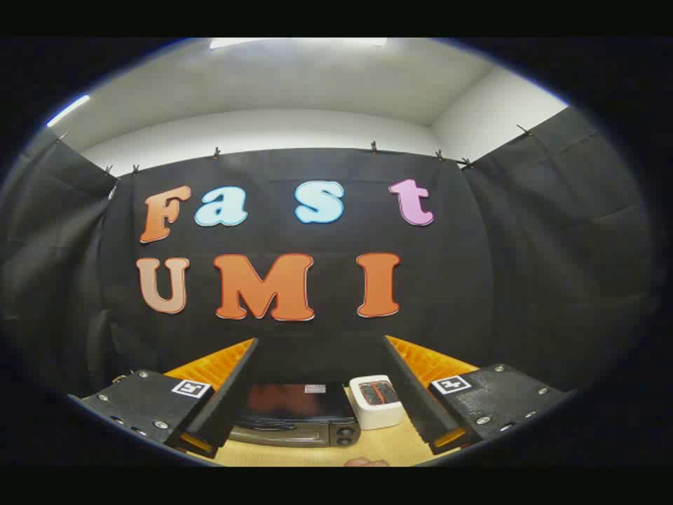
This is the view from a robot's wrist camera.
the surface at <287, 325> camera depth:
69.7 centimeters.
distance the surface at <294, 170> to the surface at <318, 379>:
90.9 centimeters.
sensor-to-surface at <226, 370> distance:
8.4 centimeters.
viewer distance to the surface at <360, 343>:
73.1 centimeters.
